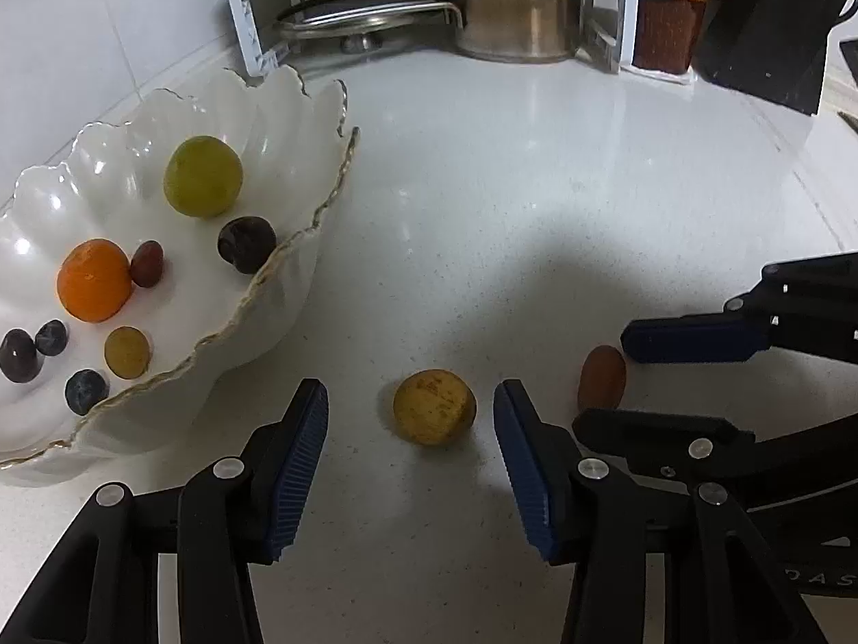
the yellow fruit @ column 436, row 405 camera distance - 13 cm
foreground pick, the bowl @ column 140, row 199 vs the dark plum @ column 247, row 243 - The dark plum
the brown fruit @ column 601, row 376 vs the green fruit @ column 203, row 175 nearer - The brown fruit
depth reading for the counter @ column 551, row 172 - 25 cm
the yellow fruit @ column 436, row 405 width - 3 cm
